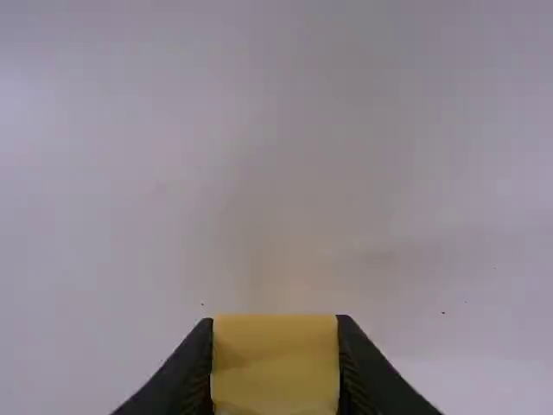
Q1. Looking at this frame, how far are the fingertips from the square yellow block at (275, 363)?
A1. around 0.5 in

